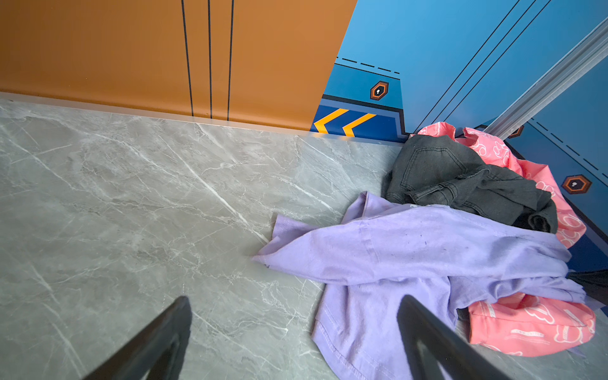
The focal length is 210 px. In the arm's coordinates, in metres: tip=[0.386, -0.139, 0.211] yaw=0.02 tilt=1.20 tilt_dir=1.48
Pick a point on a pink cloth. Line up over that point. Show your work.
Pink cloth: pixel (526, 325)
Where the gripper would land: (244, 357)
Offset right in the image: about 0.378 m
Offset up in the image: about 0.035 m
Image right, in the arm's axes = (cos(yaw), sin(yaw)) = (cos(0.02), sin(0.02)) = (1.000, 0.020)
Image up, in the arm's axes = (-sin(yaw), cos(yaw)) = (-0.020, 1.000)
Move = offset right * image right + offset up * image up = 0.378 * (1.000, 0.020) + 0.035 * (-0.020, 1.000) = (0.377, 0.043) m
New position = tip + move = (0.386, -0.139) + (0.377, 0.043) = (0.763, -0.096) m
Length of the move = sqrt(0.377^2 + 0.043^2) = 0.379 m
Lined up to begin with (within 0.02 m)? 0.379 >= 0.02, so no
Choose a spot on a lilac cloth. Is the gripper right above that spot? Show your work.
Lilac cloth: pixel (438, 254)
Where the gripper would land: (244, 357)
Offset right in the image: about 0.254 m
Offset up in the image: about 0.112 m
Image right, in the arm's axes = (cos(yaw), sin(yaw)) = (cos(0.02), sin(0.02)) = (1.000, 0.020)
Image up, in the arm's axes = (-sin(yaw), cos(yaw)) = (-0.020, 1.000)
Move = offset right * image right + offset up * image up = 0.254 * (1.000, 0.020) + 0.112 * (-0.020, 1.000) = (0.252, 0.117) m
New position = tip + move = (0.386, -0.139) + (0.252, 0.117) = (0.638, -0.022) m
Length of the move = sqrt(0.252^2 + 0.117^2) = 0.278 m
Lined up (within 0.02 m)? 0.278 >= 0.02, so no
